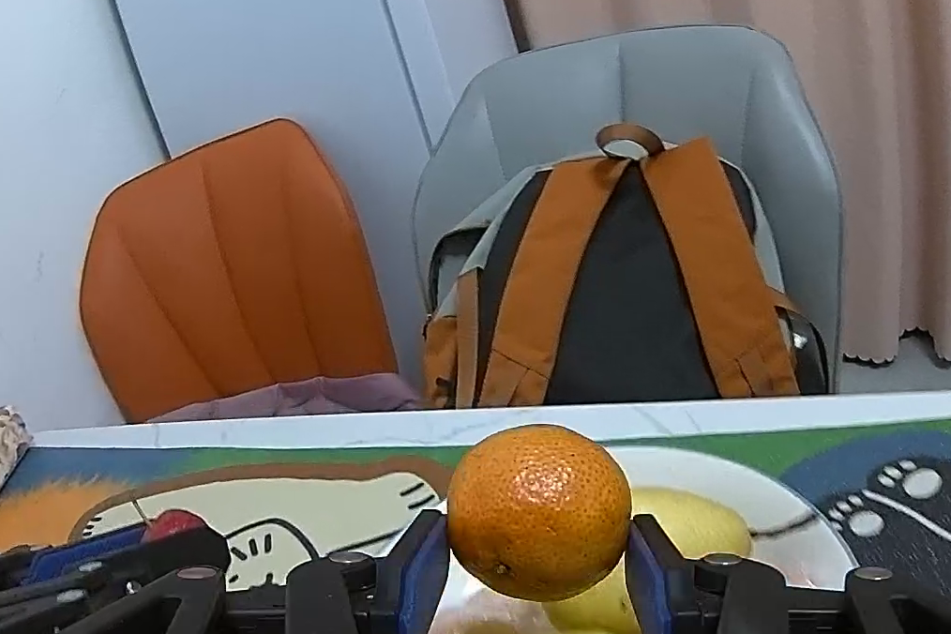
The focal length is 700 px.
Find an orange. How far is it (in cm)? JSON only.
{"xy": [538, 500], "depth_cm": 12.9}
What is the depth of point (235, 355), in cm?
101.7
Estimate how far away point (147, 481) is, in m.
0.464
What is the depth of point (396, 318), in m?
1.040
